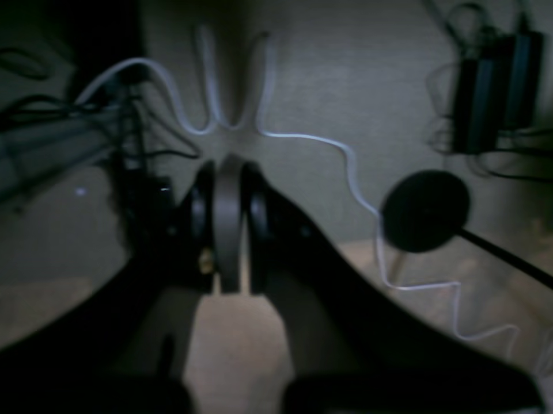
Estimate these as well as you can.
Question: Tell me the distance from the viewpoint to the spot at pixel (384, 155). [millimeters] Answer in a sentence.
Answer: The distance from the camera to the spot at pixel (384, 155) is 373 millimeters.

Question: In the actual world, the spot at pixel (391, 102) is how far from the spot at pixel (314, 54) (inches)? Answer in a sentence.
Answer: Between the spot at pixel (391, 102) and the spot at pixel (314, 54), the distance is 3.9 inches.

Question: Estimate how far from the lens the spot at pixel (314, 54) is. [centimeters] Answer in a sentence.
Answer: The spot at pixel (314, 54) has a depth from the camera of 31.8 centimeters.

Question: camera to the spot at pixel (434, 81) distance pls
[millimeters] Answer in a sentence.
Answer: The spot at pixel (434, 81) appears at a camera distance of 356 millimeters.

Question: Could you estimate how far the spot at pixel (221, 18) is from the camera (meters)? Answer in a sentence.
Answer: The spot at pixel (221, 18) appears at a camera distance of 0.287 meters.

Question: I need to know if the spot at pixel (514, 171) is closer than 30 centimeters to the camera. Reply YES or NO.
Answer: NO

